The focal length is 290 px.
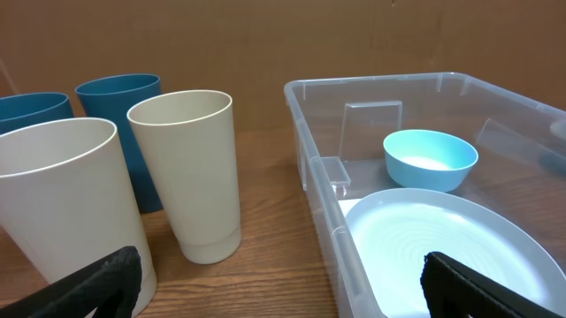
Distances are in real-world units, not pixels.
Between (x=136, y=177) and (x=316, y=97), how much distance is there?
269mm

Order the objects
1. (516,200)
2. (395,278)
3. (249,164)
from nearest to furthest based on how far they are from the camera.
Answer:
1. (395,278)
2. (516,200)
3. (249,164)

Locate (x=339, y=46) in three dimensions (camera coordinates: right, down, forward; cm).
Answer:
(10.6, -22.1, 55.7)

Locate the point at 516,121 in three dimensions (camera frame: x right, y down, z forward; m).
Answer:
(0.288, -0.048, 0.353)

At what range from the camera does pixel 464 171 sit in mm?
356

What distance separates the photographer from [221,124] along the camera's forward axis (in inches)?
9.36

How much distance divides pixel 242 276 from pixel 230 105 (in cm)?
17.2

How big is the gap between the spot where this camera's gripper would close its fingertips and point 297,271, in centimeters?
21.7

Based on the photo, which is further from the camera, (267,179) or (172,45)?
(172,45)

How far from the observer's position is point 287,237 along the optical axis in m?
0.339

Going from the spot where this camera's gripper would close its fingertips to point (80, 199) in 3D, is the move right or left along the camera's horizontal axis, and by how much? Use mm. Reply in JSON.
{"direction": "left", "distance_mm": 129}

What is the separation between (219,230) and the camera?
0.288 m

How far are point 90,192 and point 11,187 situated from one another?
3.8cm

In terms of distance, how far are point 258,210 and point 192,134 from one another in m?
0.186

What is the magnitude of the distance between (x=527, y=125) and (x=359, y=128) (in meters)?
0.209

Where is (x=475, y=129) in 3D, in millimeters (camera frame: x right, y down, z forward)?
(285, -46, 425)

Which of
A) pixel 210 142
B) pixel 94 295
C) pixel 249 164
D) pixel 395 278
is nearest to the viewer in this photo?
pixel 94 295

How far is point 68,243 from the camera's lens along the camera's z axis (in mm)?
188

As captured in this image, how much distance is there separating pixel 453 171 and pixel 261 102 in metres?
0.377

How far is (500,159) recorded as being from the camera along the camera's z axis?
0.384m

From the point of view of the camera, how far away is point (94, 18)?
48.8 cm

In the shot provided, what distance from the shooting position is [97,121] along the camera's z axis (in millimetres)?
228

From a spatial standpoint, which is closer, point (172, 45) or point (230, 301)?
point (230, 301)

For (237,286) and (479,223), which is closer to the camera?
(237,286)

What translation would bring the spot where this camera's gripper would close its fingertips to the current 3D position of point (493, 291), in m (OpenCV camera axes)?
(0.050, -0.003, -0.029)

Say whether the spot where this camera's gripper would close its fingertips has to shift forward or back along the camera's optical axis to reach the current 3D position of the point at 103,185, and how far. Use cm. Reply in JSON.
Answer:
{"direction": "forward", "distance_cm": 9.6}

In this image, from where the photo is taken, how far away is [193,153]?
0.758ft
